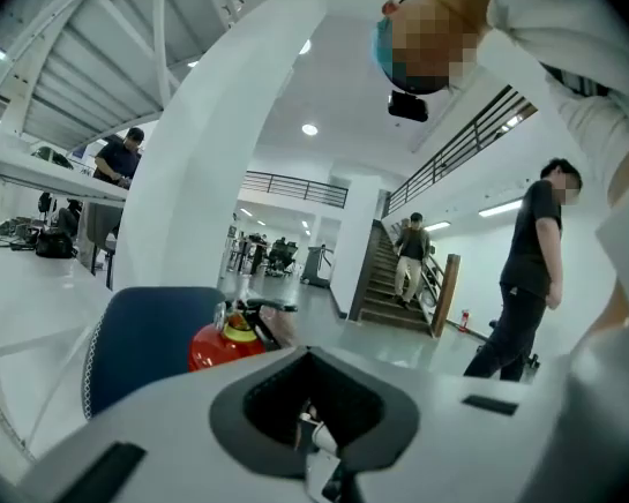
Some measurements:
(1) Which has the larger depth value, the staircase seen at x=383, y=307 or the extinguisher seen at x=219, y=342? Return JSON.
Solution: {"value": "staircase"}
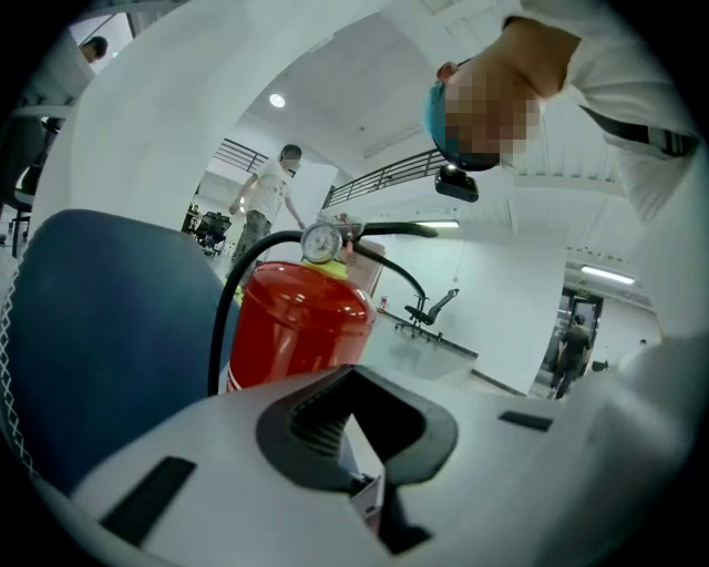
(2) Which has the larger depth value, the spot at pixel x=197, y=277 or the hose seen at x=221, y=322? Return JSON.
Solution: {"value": "spot at pixel x=197, y=277"}
